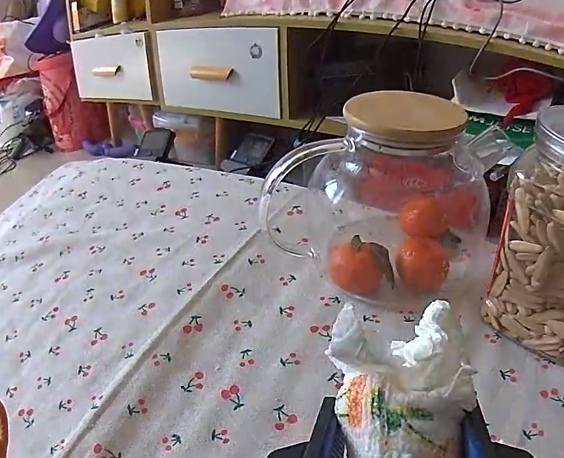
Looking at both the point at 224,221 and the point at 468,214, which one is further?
the point at 224,221

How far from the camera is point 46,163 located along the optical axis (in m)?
1.48

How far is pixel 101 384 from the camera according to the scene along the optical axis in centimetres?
28.1

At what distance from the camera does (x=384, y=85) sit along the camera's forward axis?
850 mm

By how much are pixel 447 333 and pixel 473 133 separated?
0.69 m

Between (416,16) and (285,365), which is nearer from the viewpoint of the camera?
(285,365)

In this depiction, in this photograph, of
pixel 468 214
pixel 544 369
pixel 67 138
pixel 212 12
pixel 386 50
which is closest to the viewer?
pixel 544 369

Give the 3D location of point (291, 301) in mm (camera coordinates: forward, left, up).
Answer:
(331, -6, -52)

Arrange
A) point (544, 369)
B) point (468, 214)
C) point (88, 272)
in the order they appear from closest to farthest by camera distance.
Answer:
point (544, 369)
point (468, 214)
point (88, 272)

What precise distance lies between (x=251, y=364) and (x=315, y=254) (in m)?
0.10

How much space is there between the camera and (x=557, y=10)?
76.1 cm

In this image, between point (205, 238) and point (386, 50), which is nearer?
point (205, 238)

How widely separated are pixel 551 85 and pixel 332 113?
42.6 cm

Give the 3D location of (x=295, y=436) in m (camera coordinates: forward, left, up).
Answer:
(0.241, -0.004, -0.116)

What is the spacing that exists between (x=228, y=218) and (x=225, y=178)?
0.252 ft

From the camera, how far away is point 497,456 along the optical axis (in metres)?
0.08

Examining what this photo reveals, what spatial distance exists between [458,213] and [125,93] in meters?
1.13

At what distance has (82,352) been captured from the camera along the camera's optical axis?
306 mm

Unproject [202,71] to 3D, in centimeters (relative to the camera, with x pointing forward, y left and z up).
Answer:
(99.9, 19.6, 35.8)

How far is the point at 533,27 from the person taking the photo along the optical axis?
633 millimetres

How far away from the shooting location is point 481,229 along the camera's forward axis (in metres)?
0.30

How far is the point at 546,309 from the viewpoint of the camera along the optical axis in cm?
25.3

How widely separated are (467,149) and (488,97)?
22.20 inches
